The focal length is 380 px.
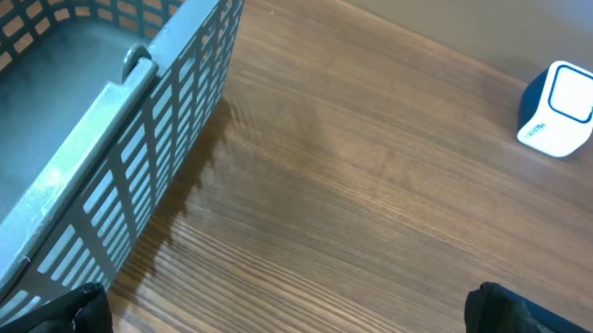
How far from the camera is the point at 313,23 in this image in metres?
0.648

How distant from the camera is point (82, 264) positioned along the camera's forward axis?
0.248 meters

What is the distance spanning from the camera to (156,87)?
0.221m

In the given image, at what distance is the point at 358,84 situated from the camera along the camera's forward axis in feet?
1.964

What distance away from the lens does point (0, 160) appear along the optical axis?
1.325 ft

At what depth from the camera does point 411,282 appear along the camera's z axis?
1.484ft

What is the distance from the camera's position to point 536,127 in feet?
1.913

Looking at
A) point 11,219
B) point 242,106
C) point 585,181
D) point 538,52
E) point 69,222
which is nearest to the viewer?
point 11,219

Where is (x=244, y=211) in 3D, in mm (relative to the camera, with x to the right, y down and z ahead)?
(-62, 53, 451)

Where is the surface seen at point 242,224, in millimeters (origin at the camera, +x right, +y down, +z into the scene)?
(-63, 67, 442)

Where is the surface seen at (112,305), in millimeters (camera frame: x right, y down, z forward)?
(-183, 138, 372)

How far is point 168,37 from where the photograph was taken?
23.5 centimetres

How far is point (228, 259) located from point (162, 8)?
1.017ft

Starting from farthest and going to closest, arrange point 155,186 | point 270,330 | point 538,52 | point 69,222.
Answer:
point 538,52, point 270,330, point 155,186, point 69,222

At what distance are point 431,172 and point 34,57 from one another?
0.549m

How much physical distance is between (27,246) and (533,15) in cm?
72.2

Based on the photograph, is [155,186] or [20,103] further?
[20,103]

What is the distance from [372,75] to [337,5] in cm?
16.8

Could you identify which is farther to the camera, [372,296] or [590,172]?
[590,172]

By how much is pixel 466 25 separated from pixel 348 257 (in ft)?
1.550

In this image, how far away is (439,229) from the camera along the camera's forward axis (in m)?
0.497

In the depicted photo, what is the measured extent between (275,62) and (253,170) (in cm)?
19.6

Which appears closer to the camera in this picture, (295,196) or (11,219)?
(11,219)
